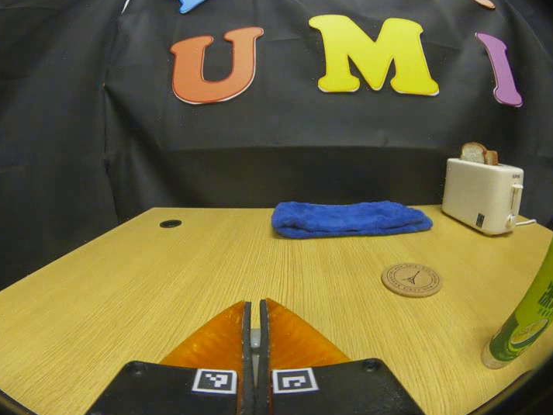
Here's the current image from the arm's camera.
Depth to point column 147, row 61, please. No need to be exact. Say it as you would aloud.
Sixty-three centimetres.
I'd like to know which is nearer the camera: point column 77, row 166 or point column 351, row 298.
Point column 351, row 298.
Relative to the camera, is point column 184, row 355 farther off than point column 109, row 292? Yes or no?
No.
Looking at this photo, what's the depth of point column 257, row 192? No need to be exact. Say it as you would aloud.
Sixty-nine centimetres.
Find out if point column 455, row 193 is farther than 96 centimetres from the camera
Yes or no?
No.
